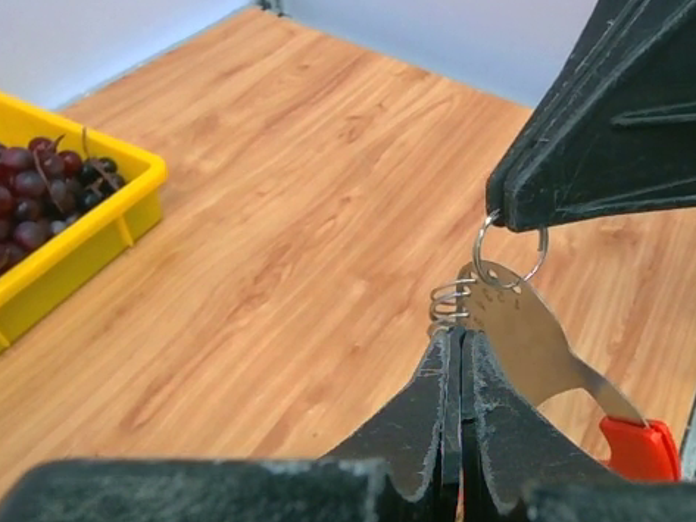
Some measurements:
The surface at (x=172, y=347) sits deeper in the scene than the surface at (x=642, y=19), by 38.3 centimeters.
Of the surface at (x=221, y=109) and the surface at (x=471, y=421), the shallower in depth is the surface at (x=471, y=421).
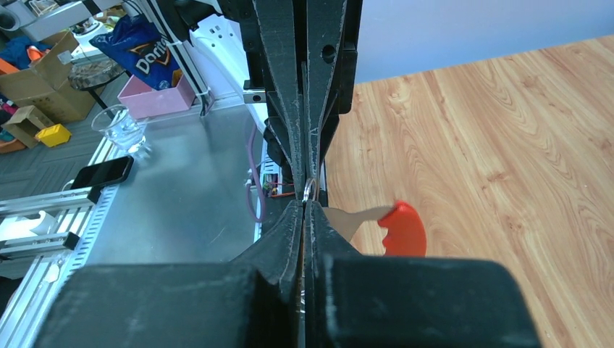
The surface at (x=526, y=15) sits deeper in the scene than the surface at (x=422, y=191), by 14.5 centimeters.
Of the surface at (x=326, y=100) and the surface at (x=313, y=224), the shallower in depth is the surface at (x=313, y=224).
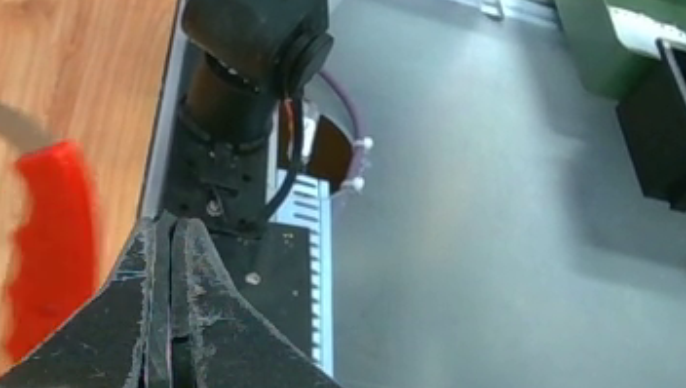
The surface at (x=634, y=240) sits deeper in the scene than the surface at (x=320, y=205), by 11.1 centimeters.
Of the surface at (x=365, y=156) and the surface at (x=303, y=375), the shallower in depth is the surface at (x=303, y=375).
